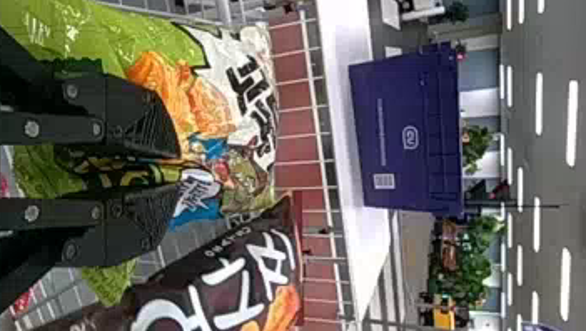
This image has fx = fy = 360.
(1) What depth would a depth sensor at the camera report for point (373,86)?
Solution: about 113.5cm
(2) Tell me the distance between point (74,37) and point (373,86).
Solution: about 105.7cm
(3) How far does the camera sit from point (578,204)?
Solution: about 449.9cm
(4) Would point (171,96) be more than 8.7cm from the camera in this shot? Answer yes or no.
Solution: yes
